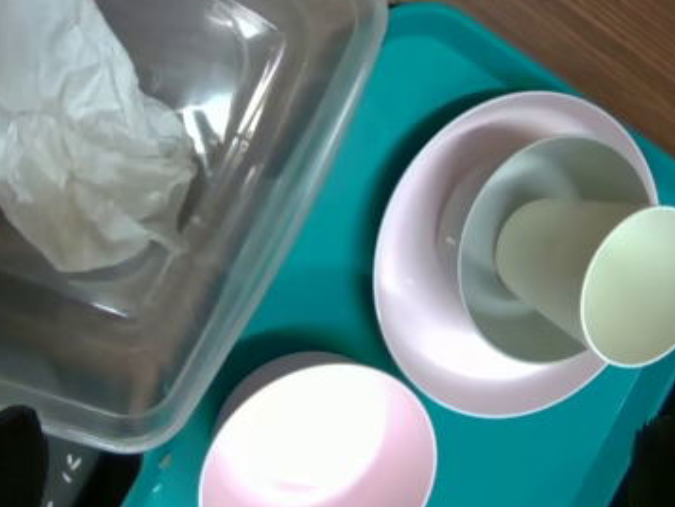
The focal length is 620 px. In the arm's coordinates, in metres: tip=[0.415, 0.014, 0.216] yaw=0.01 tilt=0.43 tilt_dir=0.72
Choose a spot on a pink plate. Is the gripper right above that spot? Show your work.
Pink plate: pixel (484, 384)
Going straight down, the gripper lands at: (190, 213)
Offset right in the picture: about 0.166 m
Offset up in the picture: about -0.109 m
Picture right, in the arm's axes = (cos(yaw), sin(yaw)) = (cos(0.01), sin(0.01)) = (1.000, 0.010)
Picture up, in the arm's axes = (-sin(yaw), cos(yaw)) = (-0.010, 1.000)
Move = offset right * picture right + offset up * picture up = 0.166 * (1.000, 0.010) + (-0.109) * (-0.010, 1.000) = (0.167, -0.107) m
Target = tip + move = (0.415, 0.014) + (0.167, -0.107) = (0.582, -0.093) m
Distance to move = sqrt(0.167^2 + (-0.107)^2) = 0.198 m
Lined up (within 0.02 m)? 0.198 >= 0.02, so no
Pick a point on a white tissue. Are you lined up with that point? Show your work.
White tissue: pixel (31, 110)
Going straight down, the gripper lands at: (190, 213)
Offset right in the picture: about -0.064 m
Offset up in the picture: about 0.049 m
Picture right, in the arm's axes = (cos(yaw), sin(yaw)) = (cos(0.01), sin(0.01)) = (1.000, 0.010)
Picture up, in the arm's axes = (-sin(yaw), cos(yaw)) = (-0.010, 1.000)
Move = offset right * picture right + offset up * picture up = -0.064 * (1.000, 0.010) + 0.049 * (-0.010, 1.000) = (-0.064, 0.048) m
Target = tip + move = (0.415, 0.014) + (-0.064, 0.048) = (0.351, 0.062) m
Distance to move = sqrt((-0.064)^2 + 0.048^2) = 0.080 m
Lined up (within 0.02 m)? 0.080 >= 0.02, so no
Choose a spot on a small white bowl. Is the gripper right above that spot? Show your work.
Small white bowl: pixel (322, 456)
Going straight down, the gripper lands at: (190, 213)
Offset right in the picture: about 0.066 m
Offset up in the picture: about -0.139 m
Picture right, in the arm's axes = (cos(yaw), sin(yaw)) = (cos(0.01), sin(0.01)) = (1.000, 0.010)
Picture up, in the arm's axes = (-sin(yaw), cos(yaw)) = (-0.010, 1.000)
Move = offset right * picture right + offset up * picture up = 0.066 * (1.000, 0.010) + (-0.139) * (-0.010, 1.000) = (0.067, -0.138) m
Target = tip + move = (0.415, 0.014) + (0.067, -0.138) = (0.482, -0.124) m
Distance to move = sqrt(0.067^2 + (-0.138)^2) = 0.153 m
Lined up (within 0.02 m)? 0.153 >= 0.02, so no
